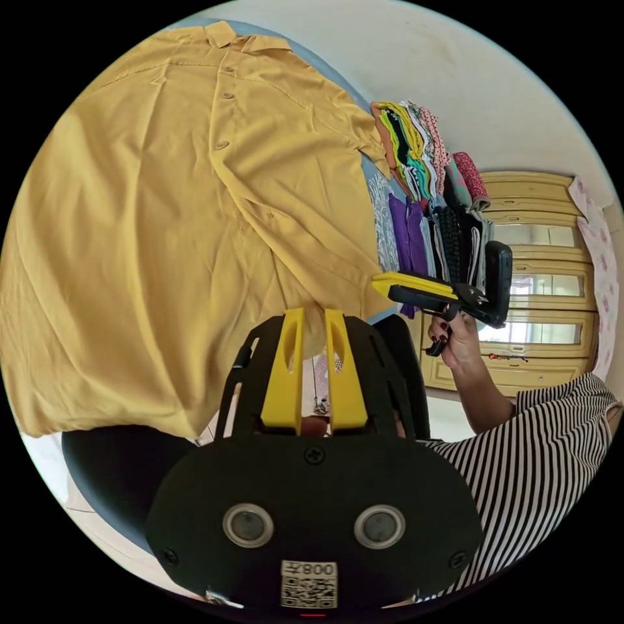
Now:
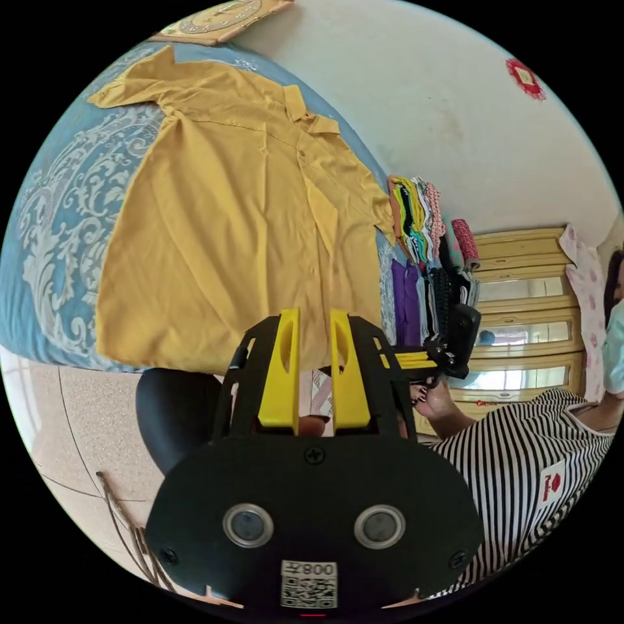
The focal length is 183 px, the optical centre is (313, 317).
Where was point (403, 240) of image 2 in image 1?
[400, 171]
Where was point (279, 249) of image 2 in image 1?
[168, 192]
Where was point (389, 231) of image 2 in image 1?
[379, 158]
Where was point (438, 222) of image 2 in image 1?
[441, 148]
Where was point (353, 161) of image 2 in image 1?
[316, 78]
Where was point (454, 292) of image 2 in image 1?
[464, 234]
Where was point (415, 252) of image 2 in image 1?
[415, 187]
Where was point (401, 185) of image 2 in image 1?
[388, 110]
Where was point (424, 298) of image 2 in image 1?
[430, 242]
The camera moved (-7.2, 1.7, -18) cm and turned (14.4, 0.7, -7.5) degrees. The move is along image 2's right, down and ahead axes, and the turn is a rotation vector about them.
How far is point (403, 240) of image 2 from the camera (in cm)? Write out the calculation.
In image 1: (400, 171)
Lens distortion: too large to triangulate
Depth by eye ≈ 95.4 cm
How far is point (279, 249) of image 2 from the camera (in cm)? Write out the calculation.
In image 1: (168, 192)
Lens distortion: too large to triangulate
Depth by eye ≈ 33.7 cm
